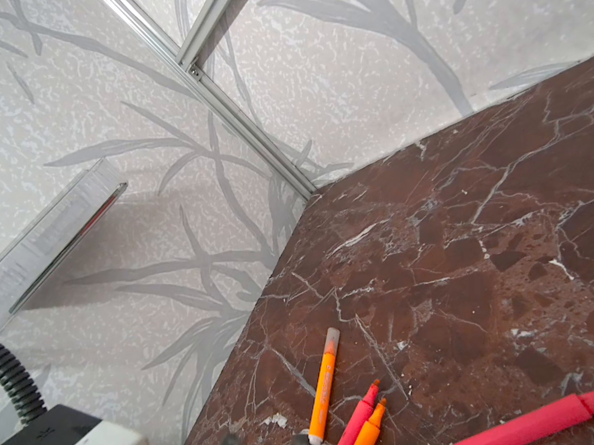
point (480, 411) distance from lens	0.300 meters
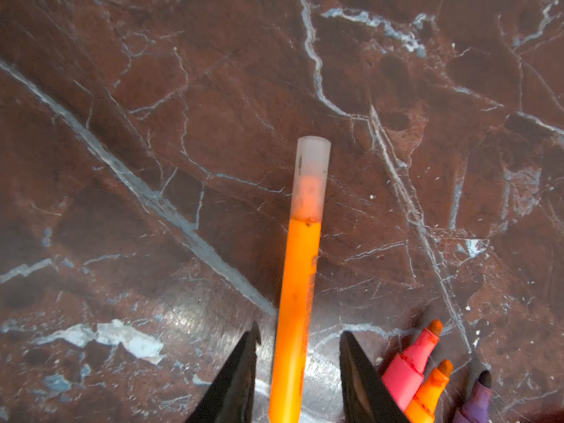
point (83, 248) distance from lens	0.115 meters
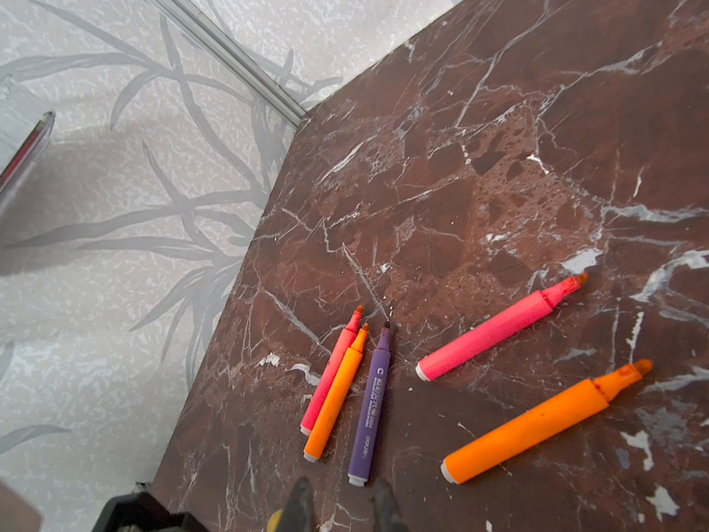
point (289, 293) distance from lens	0.483 meters
